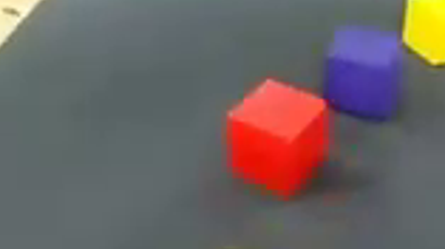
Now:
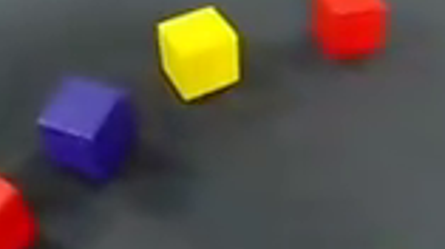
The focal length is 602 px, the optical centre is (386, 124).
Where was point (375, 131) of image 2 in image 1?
out of view
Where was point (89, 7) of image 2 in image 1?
out of view
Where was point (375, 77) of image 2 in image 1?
out of view
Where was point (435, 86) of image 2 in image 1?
out of view
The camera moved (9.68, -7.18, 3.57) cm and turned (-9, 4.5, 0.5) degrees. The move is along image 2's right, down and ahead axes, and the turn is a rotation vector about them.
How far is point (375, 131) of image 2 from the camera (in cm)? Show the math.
In image 1: out of view, so can't triangulate
Estimated depth ≈ 28.8 cm
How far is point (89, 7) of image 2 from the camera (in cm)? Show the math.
In image 1: out of view, so can't triangulate
Estimated depth ≈ 32.6 cm
